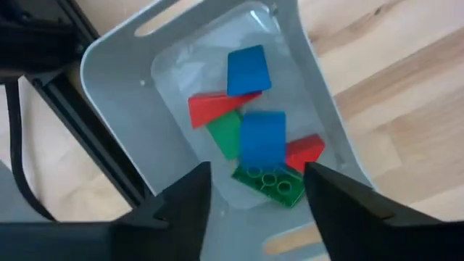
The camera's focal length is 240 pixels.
The pale tray @ (109,80) sits 4.9 inches from the gripper's fingertips.
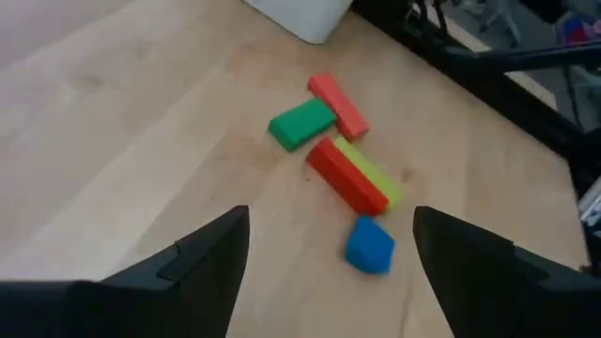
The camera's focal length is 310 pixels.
The blue cube sits 5.1 inches from the gripper's fingertips.
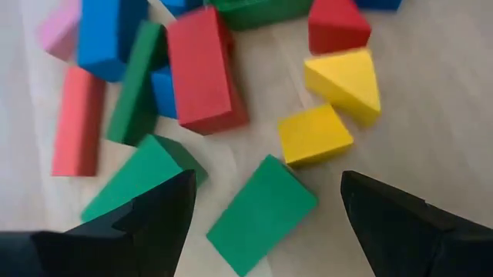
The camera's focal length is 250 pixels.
The green block @ (262,211) sits 0.6 inches from the gripper's fingertips.
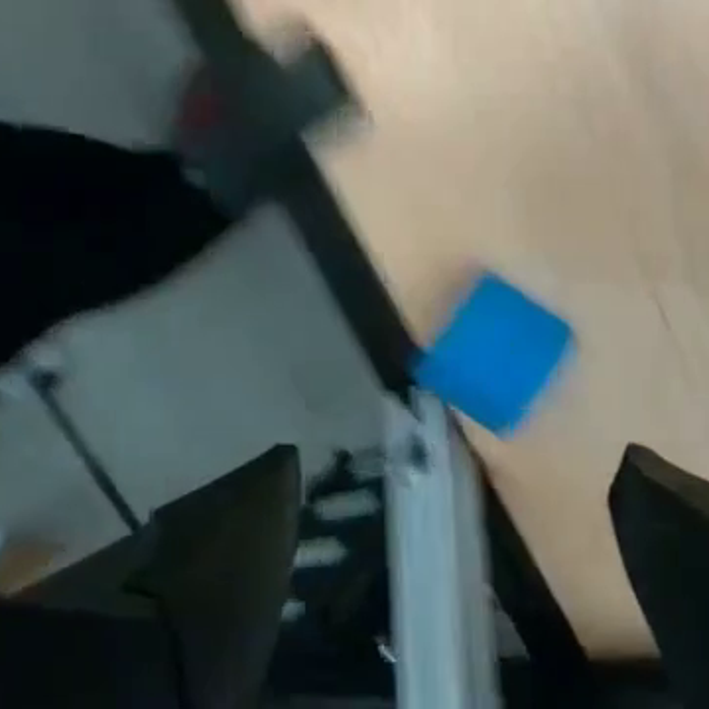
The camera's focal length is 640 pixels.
The stray blue block sits 2.5 inches from the gripper's fingertips.
